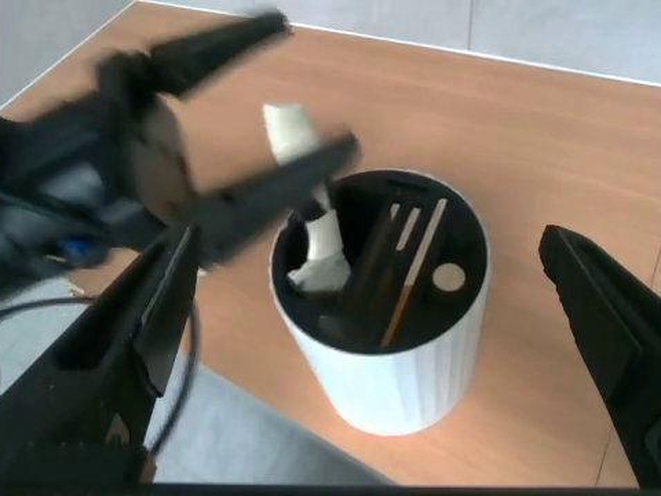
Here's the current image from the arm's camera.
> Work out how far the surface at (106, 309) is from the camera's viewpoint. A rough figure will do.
9 centimeters
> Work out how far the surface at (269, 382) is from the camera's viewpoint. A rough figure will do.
49 centimeters
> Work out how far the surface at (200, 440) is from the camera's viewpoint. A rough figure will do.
133 centimeters
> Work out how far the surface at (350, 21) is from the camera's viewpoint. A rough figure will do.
79 centimeters
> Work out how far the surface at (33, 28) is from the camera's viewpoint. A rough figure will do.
88 centimeters
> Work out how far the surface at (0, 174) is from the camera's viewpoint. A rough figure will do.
21 centimeters
